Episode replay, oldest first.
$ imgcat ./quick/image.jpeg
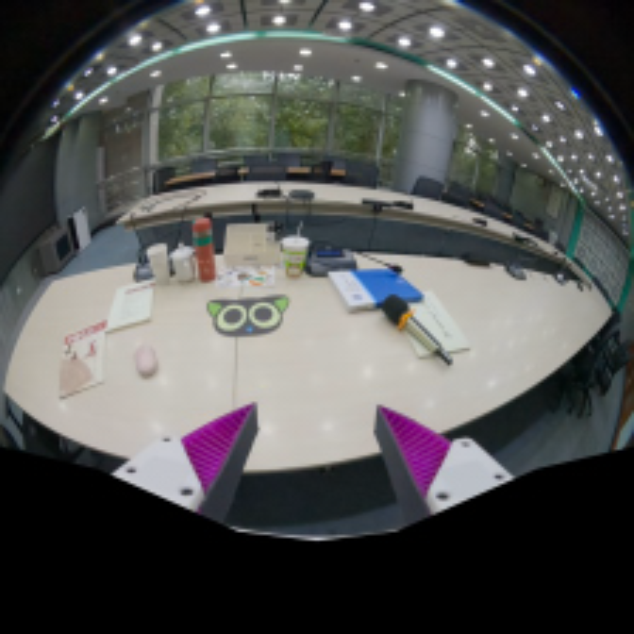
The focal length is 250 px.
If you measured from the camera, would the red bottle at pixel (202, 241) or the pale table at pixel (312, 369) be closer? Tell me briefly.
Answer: Should be the pale table.
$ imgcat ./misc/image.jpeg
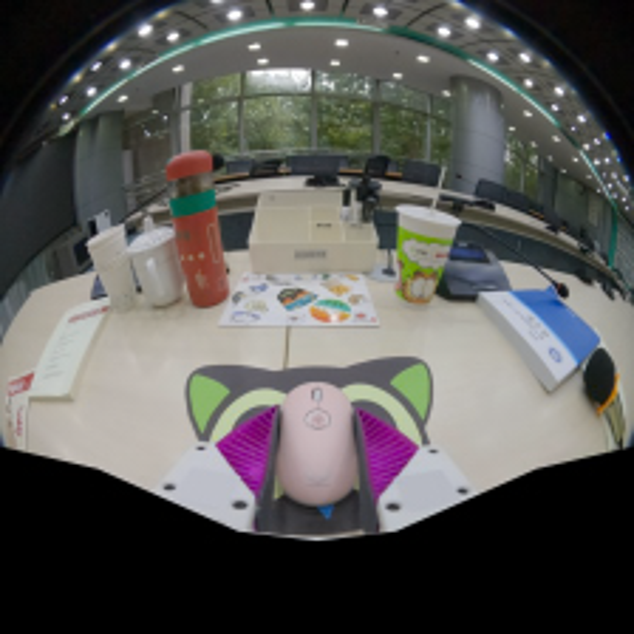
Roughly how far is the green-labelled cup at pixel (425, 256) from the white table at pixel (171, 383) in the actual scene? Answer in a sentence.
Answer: It's about 33.8 centimetres.
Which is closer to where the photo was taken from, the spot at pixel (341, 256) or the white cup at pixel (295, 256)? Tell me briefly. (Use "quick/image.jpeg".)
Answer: The white cup at pixel (295, 256).
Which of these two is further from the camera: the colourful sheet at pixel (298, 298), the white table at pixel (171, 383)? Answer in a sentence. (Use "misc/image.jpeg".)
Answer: The colourful sheet is farther.
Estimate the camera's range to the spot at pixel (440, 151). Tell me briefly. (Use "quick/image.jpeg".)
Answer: Around 306.1 centimetres.
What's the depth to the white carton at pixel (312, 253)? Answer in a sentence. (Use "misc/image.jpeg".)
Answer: The camera is 40.4 centimetres from the white carton at pixel (312, 253).
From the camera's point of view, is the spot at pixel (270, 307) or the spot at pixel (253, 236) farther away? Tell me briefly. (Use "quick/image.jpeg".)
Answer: Farther: the spot at pixel (253, 236)
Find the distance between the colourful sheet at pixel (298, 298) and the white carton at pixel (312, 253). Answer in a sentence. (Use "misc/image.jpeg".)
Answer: I'd say 9.4 centimetres.
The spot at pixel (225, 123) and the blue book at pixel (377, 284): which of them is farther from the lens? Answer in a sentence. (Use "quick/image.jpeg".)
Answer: The spot at pixel (225, 123) is deeper.
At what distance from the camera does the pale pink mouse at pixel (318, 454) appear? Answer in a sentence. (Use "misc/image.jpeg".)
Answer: It's roughly 12.2 centimetres from the lens.
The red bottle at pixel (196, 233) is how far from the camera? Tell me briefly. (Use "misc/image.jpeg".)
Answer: 27.8 centimetres.
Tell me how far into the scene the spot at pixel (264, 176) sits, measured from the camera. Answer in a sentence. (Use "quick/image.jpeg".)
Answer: It's about 260.0 centimetres away.
